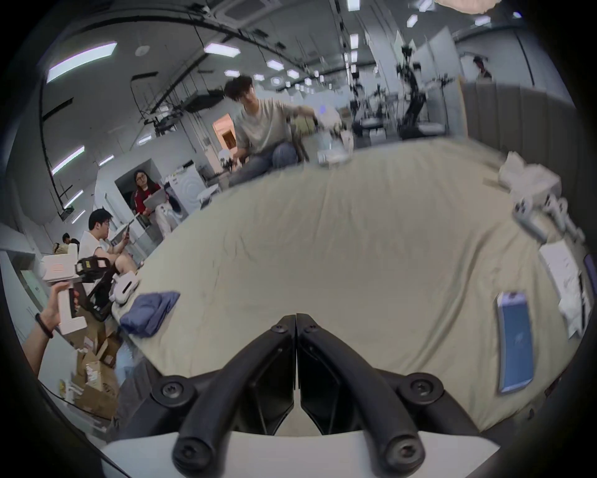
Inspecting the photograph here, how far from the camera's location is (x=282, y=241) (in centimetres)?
45.0

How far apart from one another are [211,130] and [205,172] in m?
1.866

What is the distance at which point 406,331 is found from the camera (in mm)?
189

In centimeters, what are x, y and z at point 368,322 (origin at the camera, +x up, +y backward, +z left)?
(-11.9, -22.4, -10.0)

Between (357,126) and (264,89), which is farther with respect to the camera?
(264,89)

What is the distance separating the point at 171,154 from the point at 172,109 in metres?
1.958

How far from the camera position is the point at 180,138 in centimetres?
585.9

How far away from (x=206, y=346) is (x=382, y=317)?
1.031 feet

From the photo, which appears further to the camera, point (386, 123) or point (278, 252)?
point (386, 123)

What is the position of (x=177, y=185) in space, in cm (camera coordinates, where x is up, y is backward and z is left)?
(81.0, -218.3, 182.4)

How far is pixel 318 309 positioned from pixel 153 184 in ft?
8.435

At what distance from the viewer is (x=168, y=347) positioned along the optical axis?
28.2 cm

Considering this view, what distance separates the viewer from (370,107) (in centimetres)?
299.8

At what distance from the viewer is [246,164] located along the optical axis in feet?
4.545

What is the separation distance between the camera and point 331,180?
2.137ft

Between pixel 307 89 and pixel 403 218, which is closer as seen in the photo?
pixel 403 218

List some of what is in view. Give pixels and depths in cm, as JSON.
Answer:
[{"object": "shirt", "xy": [150, 311], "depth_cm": 33.5}]

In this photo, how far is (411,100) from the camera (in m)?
1.599
